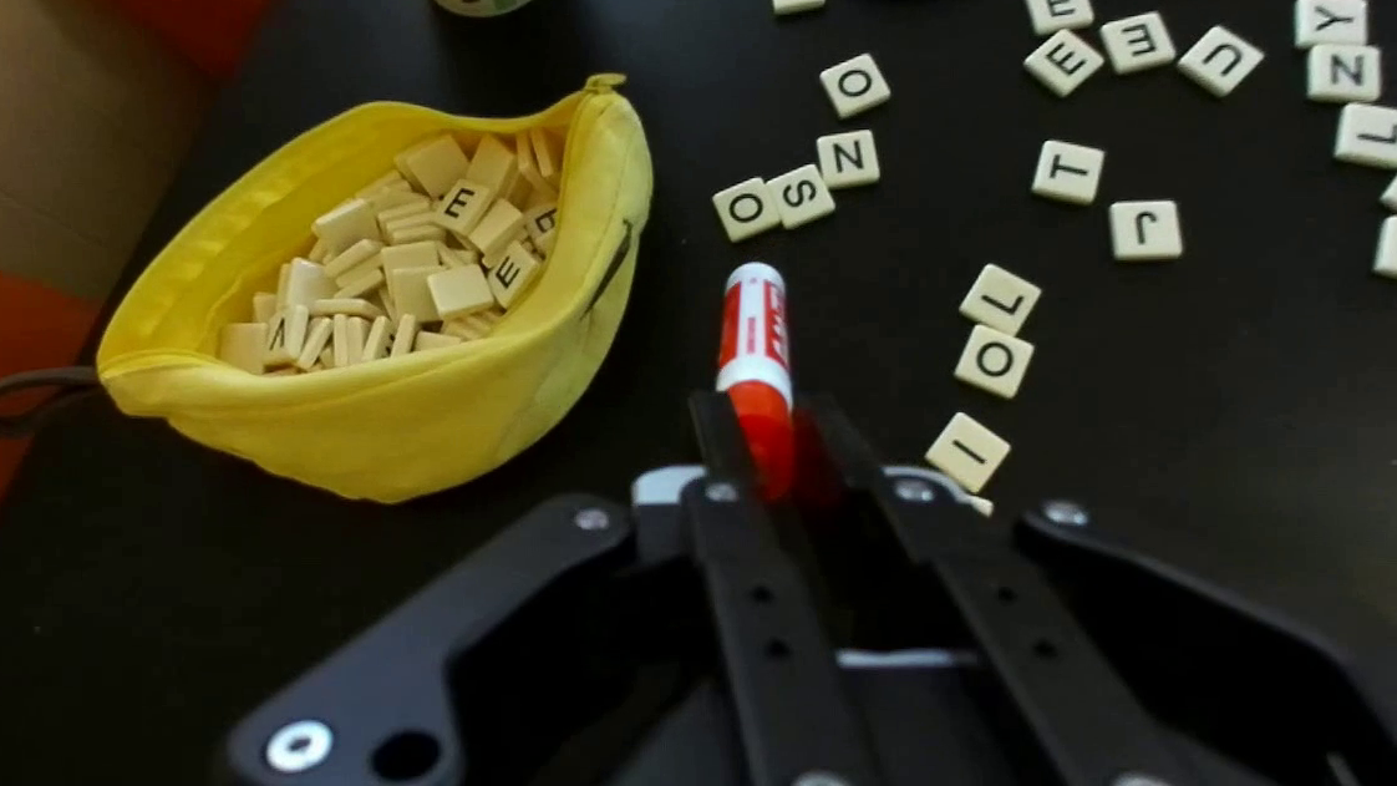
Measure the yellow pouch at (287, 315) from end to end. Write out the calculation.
Physical size ≈ 17.1 cm
Opposite edges: (99, 339), (635, 271)
Size in pixels = sqrt((635 - 99)^2 + (339 - 271)^2) = 540 px
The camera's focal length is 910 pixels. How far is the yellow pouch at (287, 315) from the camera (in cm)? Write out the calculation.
Depth = focal length * physical size / size in pixels = 910 * 17.1 / 540 = 28.8 cm
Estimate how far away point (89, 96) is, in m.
0.630
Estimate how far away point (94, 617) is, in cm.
33.1
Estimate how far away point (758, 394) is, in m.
0.177
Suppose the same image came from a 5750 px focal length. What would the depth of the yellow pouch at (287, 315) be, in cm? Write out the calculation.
Depth = focal length * physical size / size in pixels = 5750 * 17.1 / 540 = 182.1 cm
